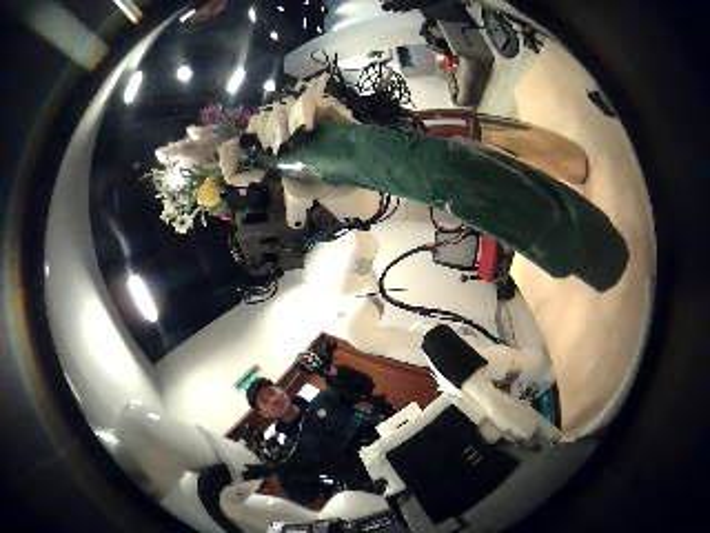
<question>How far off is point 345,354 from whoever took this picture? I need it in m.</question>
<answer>1.923 metres</answer>
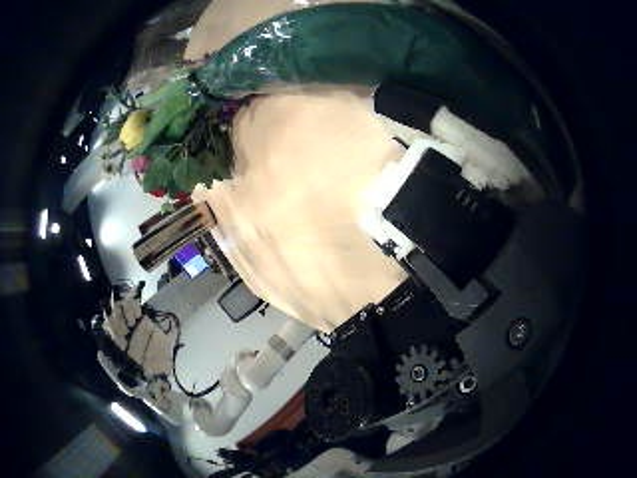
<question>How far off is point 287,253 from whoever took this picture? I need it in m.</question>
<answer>0.225 metres</answer>
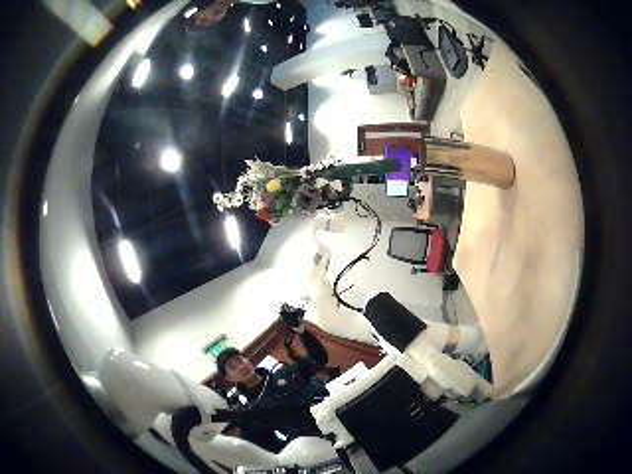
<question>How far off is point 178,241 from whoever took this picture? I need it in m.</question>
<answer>2.026 metres</answer>
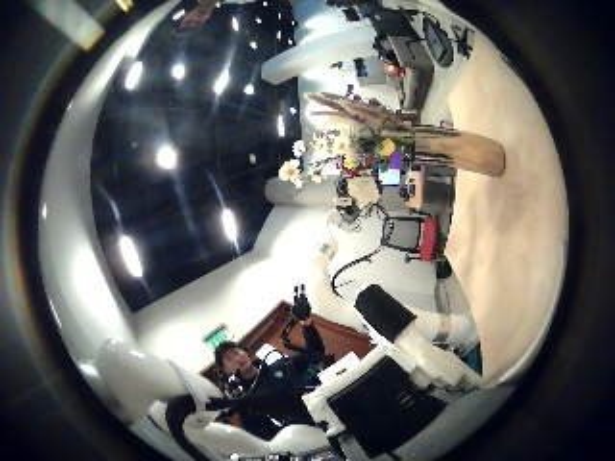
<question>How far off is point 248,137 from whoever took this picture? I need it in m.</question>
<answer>2.804 metres</answer>
